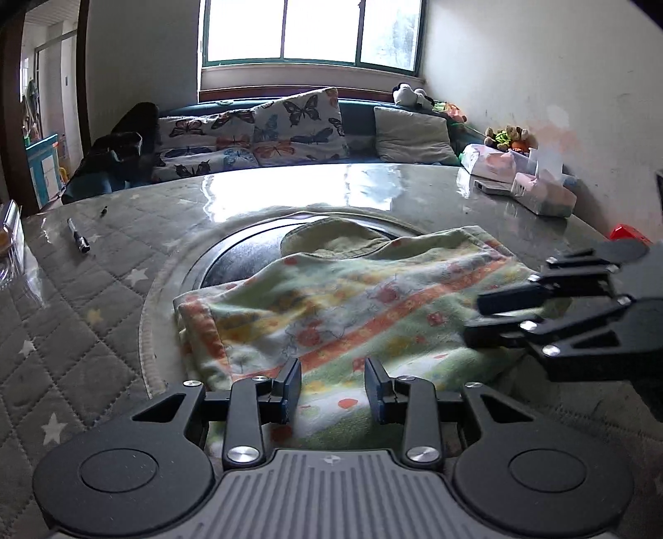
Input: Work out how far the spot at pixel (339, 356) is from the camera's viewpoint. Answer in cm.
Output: 18
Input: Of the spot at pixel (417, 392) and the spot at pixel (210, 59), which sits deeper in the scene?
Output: spot at pixel (210, 59)
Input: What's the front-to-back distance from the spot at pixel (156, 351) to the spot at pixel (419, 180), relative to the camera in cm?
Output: 33
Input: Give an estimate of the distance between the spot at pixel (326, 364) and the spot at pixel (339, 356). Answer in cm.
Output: 1
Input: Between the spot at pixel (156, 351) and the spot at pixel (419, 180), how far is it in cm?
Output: 49
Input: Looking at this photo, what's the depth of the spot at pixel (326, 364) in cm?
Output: 18
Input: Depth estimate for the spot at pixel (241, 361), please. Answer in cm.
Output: 17
